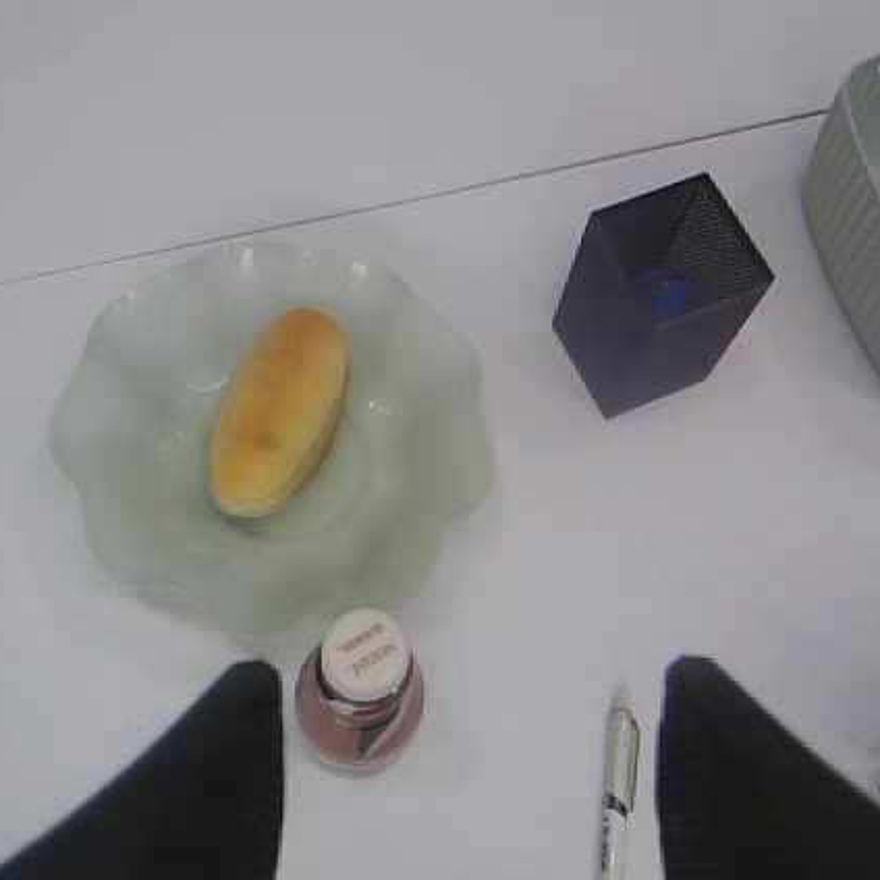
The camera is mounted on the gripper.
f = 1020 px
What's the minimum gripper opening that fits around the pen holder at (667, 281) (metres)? Around 0.123 metres
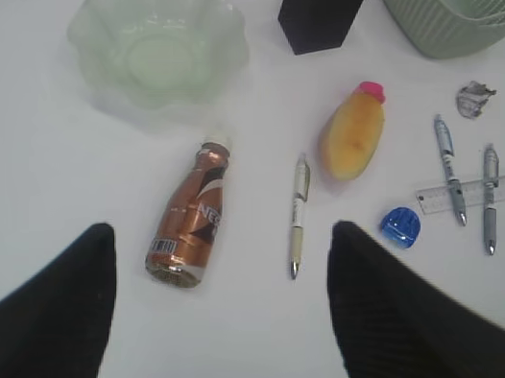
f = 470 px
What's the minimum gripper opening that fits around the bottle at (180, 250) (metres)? Around 0.054 metres
